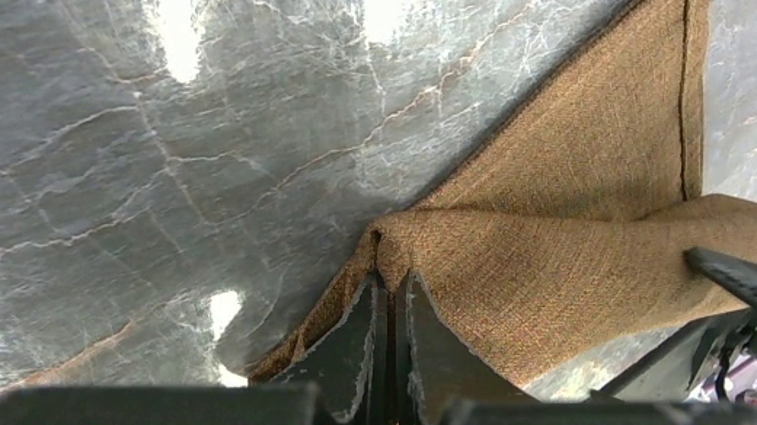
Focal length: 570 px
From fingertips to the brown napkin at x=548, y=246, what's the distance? About 51 millimetres
